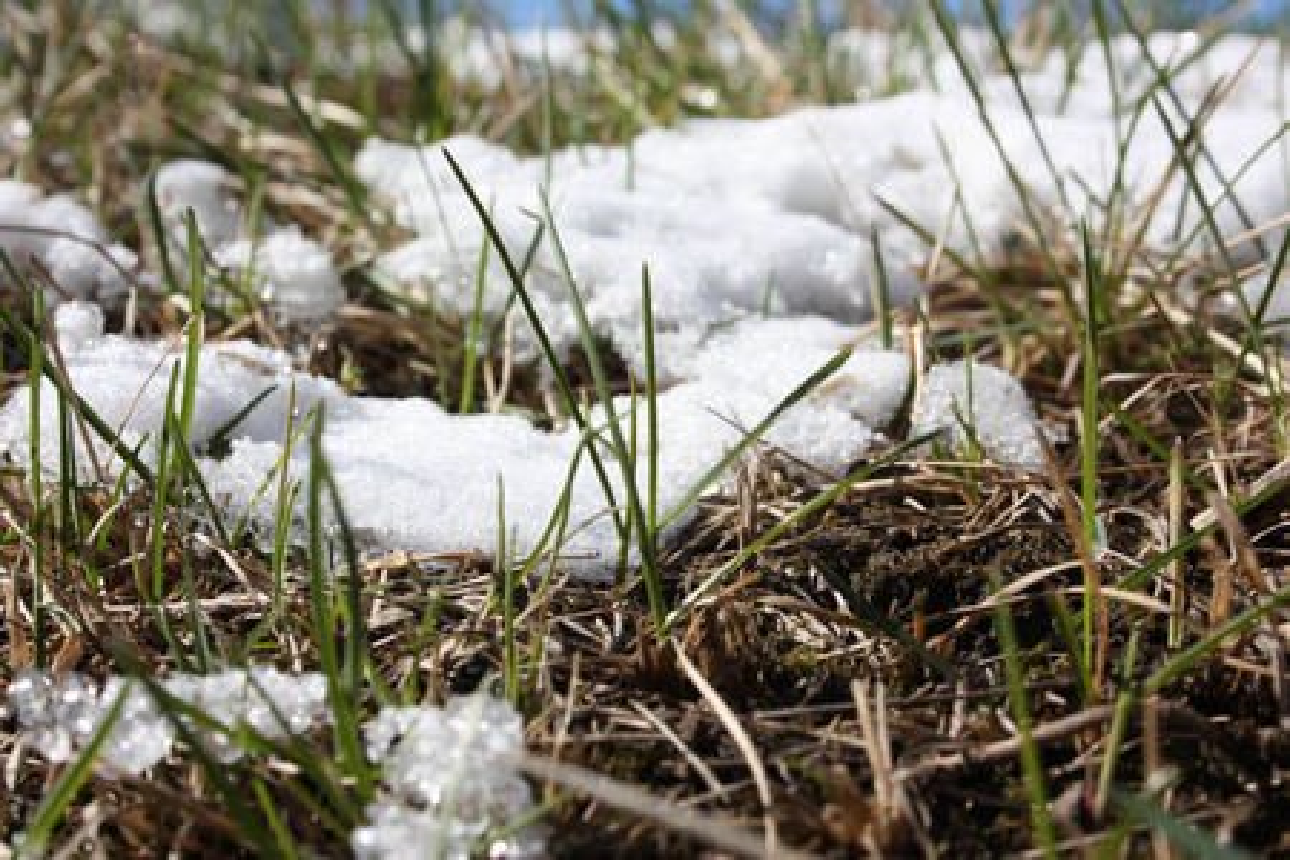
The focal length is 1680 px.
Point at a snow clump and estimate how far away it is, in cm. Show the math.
Pixel: (242, 253)
Edge pixels: (159, 173), (333, 311)
Apparent span = √((333 - 159)² + (311 - 173)²) = 222 px
Actual span ≈ 5.5 cm
Depth = focal length · actual span / apparent span = 1680 · 5.5 / 222 = 41.6 cm
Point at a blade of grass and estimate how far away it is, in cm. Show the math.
Pixel: (789, 526)
Edge pixels: (663, 626), (938, 431)
Apparent span = √((938 - 663)² + (626 - 431)²) = 337 px
Actual span ≈ 6.0 cm
Depth = focal length · actual span / apparent span = 1680 · 6.0 / 337 = 29.9 cm
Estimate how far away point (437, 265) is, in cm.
41.8
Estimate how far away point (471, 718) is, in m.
0.274
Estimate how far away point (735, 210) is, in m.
0.455
